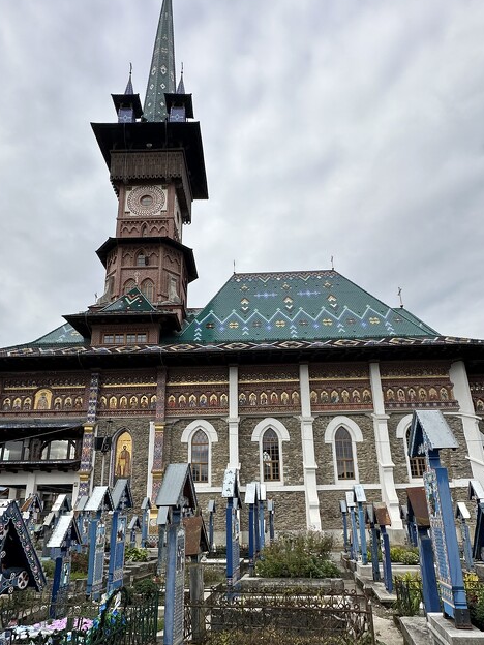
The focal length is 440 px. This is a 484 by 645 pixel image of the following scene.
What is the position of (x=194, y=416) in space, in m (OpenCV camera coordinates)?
(-2.23, 4.56, 20.37)

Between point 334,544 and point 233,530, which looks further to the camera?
point 334,544

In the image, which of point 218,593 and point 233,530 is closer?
point 218,593

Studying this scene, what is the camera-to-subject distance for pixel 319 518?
58.4ft

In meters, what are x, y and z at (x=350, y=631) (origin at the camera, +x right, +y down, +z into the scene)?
(1.47, 4.21, 5.46)

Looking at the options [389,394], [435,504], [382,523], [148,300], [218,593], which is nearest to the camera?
[435,504]

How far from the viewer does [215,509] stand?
18.3 m

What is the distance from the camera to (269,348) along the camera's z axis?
20.3 meters

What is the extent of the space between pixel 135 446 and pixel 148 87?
26.3m

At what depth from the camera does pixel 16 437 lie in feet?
65.9

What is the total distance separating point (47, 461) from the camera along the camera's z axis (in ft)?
63.2

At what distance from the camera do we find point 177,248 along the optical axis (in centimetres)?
2735

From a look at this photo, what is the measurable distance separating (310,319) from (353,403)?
5.68 meters

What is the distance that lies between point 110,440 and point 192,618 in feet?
49.2

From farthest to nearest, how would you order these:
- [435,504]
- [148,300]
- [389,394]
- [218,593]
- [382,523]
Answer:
[148,300]
[389,394]
[382,523]
[218,593]
[435,504]

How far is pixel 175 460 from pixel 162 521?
14.5 meters

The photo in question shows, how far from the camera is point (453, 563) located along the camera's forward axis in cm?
469

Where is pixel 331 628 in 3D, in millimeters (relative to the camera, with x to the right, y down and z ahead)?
(1256, 4320, 5634)

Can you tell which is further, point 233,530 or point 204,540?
point 233,530

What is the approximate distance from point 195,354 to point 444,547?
16.3 meters

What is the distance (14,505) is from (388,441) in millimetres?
18984

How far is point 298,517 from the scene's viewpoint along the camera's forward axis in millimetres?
18106

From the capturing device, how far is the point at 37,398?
21109 millimetres
